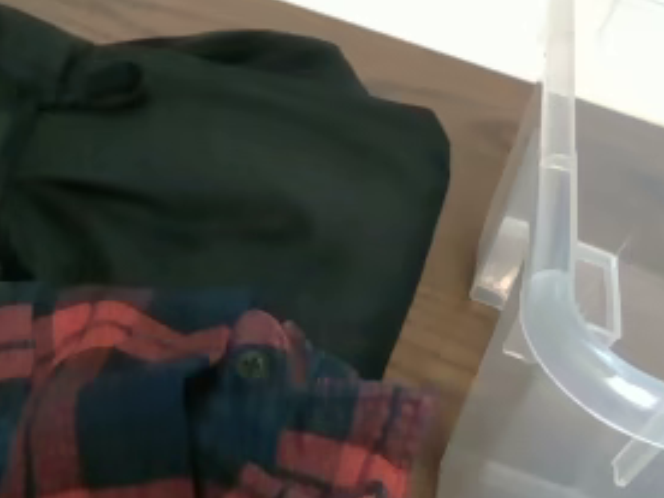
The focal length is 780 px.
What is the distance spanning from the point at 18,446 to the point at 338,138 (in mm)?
226

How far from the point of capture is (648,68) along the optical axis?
37.1 centimetres

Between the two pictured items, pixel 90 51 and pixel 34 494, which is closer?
pixel 34 494

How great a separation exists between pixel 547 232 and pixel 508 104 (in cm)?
38.7

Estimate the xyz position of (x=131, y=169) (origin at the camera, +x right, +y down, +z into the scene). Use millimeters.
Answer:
(-80, -32, 313)

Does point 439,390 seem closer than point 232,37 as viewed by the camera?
Yes

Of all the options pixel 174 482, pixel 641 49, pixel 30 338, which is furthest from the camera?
pixel 641 49

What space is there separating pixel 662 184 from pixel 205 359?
291 mm

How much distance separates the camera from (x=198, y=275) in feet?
0.948

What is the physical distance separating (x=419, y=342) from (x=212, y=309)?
13.5cm

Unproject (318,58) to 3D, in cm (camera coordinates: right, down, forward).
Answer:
(-0.7, -10.6, 44.2)

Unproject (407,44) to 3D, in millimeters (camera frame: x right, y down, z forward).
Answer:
(57, -154, 594)

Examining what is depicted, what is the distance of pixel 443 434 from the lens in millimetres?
313

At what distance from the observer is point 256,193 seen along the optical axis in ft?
1.054

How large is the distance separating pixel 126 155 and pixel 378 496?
0.178 m

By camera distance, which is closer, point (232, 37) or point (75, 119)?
point (75, 119)

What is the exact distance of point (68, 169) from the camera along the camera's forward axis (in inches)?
11.97

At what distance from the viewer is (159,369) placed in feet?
0.627

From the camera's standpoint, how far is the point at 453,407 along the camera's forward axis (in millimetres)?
325

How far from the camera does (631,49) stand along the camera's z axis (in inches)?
14.34

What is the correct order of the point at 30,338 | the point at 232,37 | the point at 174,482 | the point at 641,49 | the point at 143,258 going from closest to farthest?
the point at 174,482
the point at 30,338
the point at 143,258
the point at 641,49
the point at 232,37

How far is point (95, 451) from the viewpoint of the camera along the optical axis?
6.77 inches
